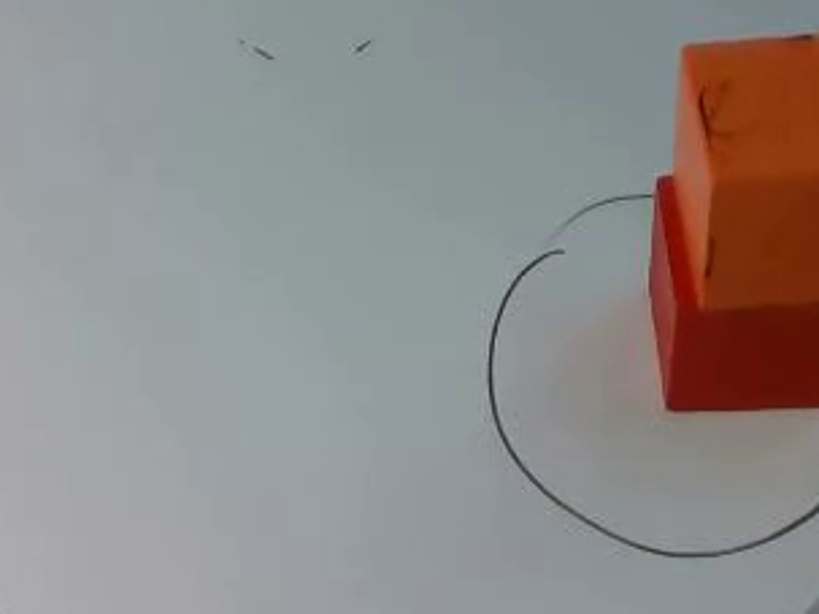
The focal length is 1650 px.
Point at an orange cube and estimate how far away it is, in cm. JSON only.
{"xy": [790, 152], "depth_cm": 41.6}
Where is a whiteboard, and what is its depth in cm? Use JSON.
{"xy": [106, 101], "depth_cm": 59.3}
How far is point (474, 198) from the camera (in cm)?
55.2
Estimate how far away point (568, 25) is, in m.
0.61
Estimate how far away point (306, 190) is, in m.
0.56
